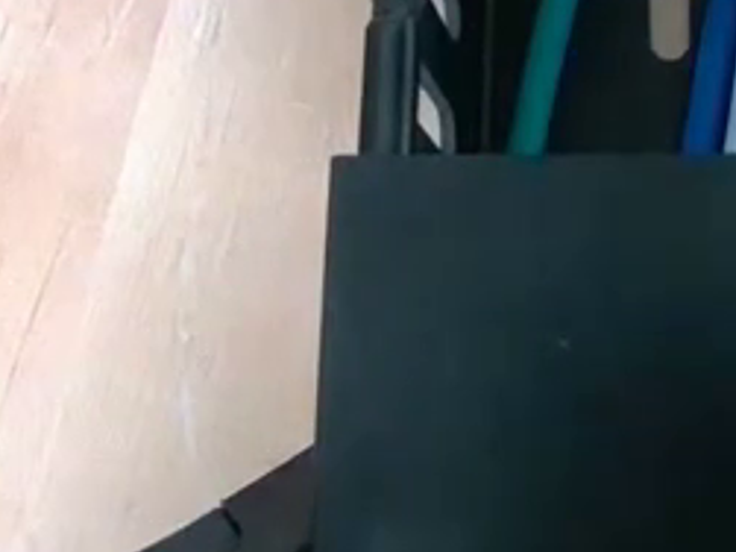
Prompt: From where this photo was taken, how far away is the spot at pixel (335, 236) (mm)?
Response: Maybe 72 millimetres.

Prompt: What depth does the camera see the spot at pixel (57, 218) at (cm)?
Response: Roughly 13.7 centimetres.

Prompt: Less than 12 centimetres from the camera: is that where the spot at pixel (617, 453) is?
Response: Yes

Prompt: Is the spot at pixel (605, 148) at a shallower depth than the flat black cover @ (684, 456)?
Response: No

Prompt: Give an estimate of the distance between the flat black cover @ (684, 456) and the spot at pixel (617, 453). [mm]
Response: Best guess: 5 millimetres.

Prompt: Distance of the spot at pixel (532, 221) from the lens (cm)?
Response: Around 6.8 centimetres.

